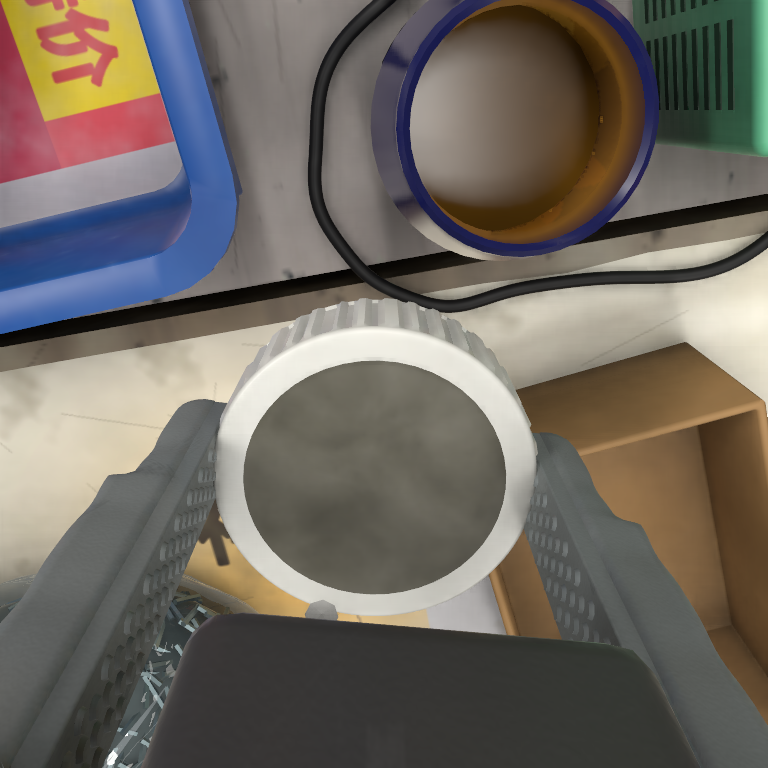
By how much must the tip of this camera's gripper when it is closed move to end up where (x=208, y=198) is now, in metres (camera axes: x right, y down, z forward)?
(-0.044, -0.064, 0.024)

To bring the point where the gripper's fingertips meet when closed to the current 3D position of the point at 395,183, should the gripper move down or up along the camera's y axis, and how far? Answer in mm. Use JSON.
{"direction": "up", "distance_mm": 66}

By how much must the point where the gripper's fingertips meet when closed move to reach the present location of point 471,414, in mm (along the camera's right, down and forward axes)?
(19, -9, -23)

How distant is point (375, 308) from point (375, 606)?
0.215 ft

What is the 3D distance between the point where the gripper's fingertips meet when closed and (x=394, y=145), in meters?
0.074

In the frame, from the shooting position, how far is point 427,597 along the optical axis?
161 millimetres

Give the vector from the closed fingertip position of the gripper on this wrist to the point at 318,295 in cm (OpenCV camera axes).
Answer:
(-2.2, -4.8, 10.1)

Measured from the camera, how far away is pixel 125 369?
27.9cm

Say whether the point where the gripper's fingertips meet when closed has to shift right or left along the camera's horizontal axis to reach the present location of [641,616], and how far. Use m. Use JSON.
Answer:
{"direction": "right", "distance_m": 0.039}

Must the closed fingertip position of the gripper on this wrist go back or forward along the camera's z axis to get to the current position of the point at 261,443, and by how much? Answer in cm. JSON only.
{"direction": "back", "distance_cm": 2.1}

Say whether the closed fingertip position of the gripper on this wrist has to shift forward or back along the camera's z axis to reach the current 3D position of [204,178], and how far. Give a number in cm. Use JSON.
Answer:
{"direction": "forward", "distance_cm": 2.3}

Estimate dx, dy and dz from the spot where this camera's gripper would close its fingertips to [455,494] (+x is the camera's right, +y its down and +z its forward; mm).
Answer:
(17, 8, -17)

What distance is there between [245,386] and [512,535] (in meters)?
0.064

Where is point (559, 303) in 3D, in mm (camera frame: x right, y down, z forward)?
(65, -30, 270)

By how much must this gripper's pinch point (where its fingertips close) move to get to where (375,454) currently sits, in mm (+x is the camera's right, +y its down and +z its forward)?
(0, -1, -20)

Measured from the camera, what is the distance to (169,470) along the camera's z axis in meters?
0.130

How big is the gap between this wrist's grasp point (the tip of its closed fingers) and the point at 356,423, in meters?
0.024

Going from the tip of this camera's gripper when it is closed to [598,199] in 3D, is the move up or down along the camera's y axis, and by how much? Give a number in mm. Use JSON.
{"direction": "up", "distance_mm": 59}

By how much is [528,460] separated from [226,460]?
0.061 m

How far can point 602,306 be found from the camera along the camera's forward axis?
0.271 m
